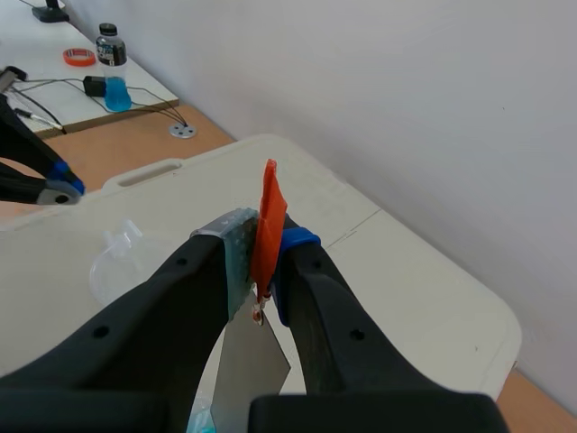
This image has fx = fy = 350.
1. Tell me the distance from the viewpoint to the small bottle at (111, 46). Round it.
0.88 m
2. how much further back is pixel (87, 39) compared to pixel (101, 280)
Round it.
0.86 m
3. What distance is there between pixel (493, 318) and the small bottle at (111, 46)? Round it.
1.02 m
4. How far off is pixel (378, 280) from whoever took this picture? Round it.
0.51 m
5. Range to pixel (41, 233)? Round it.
0.44 m
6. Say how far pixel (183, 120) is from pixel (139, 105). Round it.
0.14 m
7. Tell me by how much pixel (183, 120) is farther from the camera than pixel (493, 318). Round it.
0.56 m
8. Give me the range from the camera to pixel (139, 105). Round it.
1.05 m
